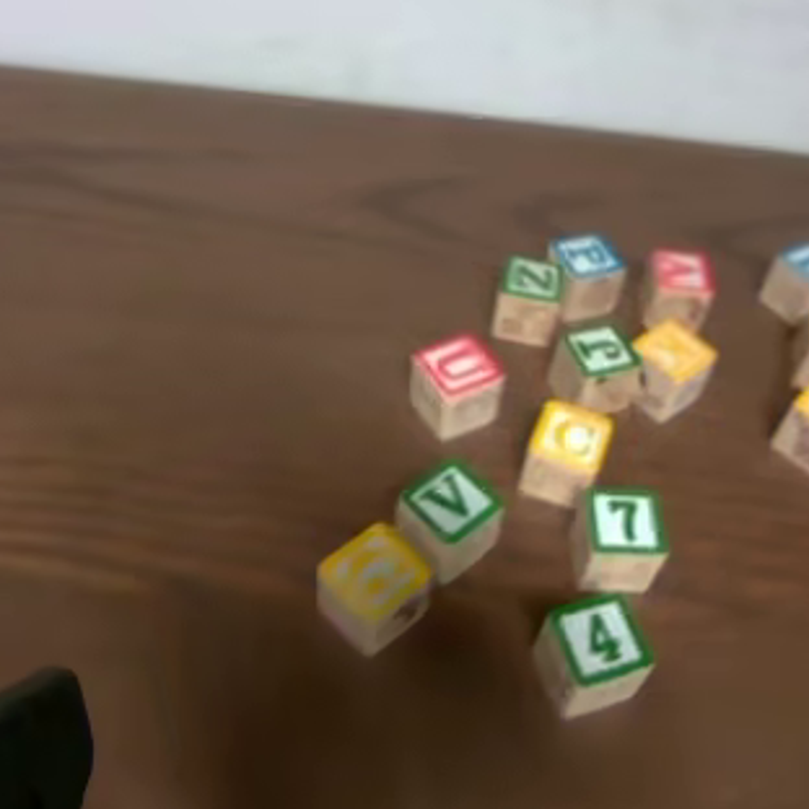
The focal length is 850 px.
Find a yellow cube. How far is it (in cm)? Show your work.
Location: (377, 582)
Edges: (330, 622), (418, 552)
Size in pixels = sqrt((418 - 330)^2 + (622 - 552)^2) = 112 px
Actual size: about 4.1 cm
Distance = focal length * actual size / size in pixels = 850 * 4.1 / 112 = 31.1 cm
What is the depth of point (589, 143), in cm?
54.8
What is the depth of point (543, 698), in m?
0.310
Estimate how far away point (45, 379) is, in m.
0.373
